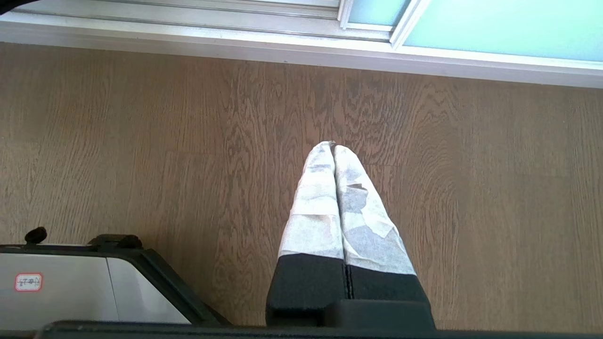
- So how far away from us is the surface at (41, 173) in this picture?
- 25.6 inches.
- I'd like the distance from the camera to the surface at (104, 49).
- 26.9 inches.
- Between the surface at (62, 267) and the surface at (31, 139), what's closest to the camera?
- The surface at (62, 267).
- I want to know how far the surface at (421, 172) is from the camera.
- 26.8 inches.
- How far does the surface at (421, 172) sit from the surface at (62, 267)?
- 25.9 inches.
